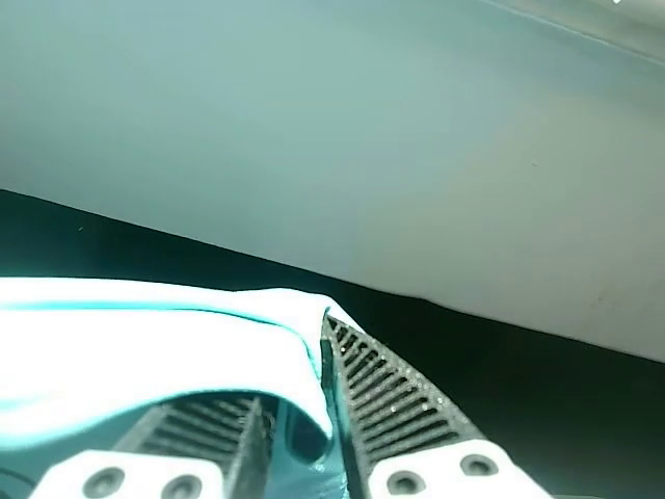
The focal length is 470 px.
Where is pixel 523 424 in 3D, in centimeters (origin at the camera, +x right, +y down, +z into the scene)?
(14.6, 13.6, 35.5)

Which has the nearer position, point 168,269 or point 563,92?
point 563,92

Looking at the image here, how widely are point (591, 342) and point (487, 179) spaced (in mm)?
218

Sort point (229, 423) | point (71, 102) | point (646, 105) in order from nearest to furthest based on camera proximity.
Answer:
point (229, 423)
point (646, 105)
point (71, 102)

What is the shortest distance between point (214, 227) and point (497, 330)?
255 mm

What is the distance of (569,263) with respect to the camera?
33.9 cm

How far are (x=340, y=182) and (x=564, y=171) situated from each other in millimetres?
137

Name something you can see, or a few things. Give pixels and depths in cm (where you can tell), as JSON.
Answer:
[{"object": "teal shirt", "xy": [147, 333]}, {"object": "pale wall", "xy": [333, 136], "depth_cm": 28.9}]

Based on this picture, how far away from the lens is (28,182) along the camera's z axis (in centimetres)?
38.7

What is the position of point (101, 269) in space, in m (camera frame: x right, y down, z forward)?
(-0.179, 0.021, 0.374)

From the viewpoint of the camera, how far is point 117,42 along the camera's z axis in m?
0.268

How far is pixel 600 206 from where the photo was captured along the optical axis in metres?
0.291

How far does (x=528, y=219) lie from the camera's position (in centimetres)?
31.3

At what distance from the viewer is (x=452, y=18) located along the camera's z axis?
222mm

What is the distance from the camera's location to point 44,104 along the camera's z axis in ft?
1.044

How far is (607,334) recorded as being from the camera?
39.8cm

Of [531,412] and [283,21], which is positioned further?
[531,412]

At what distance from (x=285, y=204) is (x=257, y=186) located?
2.5 centimetres
